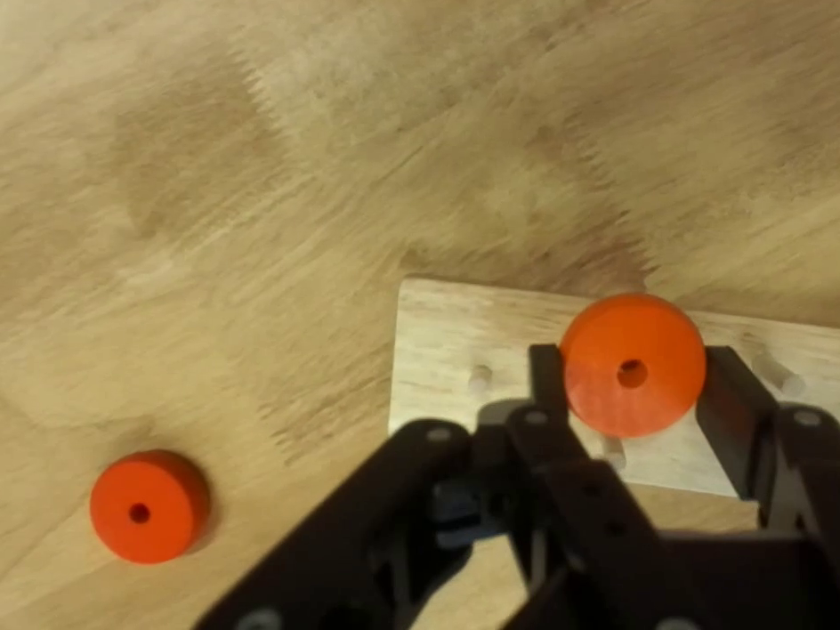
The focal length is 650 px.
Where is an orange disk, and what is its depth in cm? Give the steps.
Pixel: (634, 352)
Opposite edges: (626, 294), (643, 436)
Apparent span = sqrt((643 - 626)^2 + (436 - 294)^2) = 143 px
True span: about 3.6 cm
Depth = focal length * true span / apparent span = 650 * 3.6 / 143 = 16.4 cm
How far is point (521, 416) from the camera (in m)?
0.127
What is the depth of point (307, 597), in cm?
8.2
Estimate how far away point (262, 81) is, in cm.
20.0
